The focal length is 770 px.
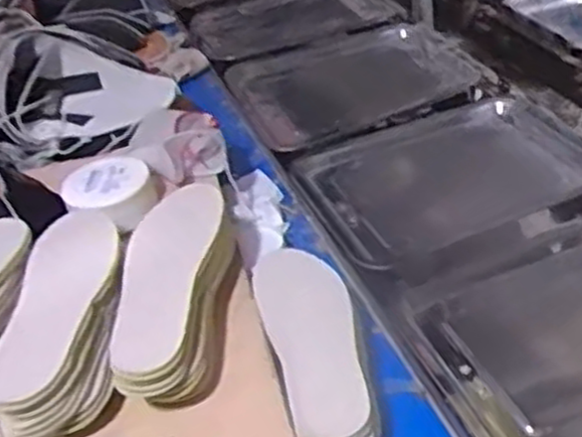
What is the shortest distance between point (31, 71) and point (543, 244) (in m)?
0.814

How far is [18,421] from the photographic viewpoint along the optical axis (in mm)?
674

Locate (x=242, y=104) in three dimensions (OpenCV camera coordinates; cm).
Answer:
(-7.9, -18.9, 128.7)

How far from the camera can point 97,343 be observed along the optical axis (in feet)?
2.397

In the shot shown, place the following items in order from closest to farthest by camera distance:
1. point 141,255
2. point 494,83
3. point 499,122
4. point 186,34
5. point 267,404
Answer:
point 267,404
point 141,255
point 499,122
point 494,83
point 186,34

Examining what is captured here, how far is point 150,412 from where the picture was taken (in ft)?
2.408

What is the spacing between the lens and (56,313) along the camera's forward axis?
734 millimetres

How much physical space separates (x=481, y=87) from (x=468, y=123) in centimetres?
11.6

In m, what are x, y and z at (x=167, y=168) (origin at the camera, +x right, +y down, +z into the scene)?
(-0.158, -0.064, 1.008)

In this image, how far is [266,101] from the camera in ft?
4.159

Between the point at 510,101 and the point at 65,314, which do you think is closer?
the point at 65,314

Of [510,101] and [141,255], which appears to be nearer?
[141,255]

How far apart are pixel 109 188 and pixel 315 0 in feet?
2.841

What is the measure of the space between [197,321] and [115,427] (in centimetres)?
12.3

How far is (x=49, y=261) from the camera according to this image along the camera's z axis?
0.814 metres

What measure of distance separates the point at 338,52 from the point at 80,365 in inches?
35.25

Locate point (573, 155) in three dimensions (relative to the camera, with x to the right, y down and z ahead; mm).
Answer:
(375, -84, 998)

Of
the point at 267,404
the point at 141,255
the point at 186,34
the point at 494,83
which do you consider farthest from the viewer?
the point at 186,34

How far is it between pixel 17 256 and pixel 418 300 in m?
0.431

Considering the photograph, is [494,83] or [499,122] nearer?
[499,122]

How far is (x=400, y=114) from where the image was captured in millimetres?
1172

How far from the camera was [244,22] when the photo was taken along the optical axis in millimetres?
1640

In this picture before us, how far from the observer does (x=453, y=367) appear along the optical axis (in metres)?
0.739
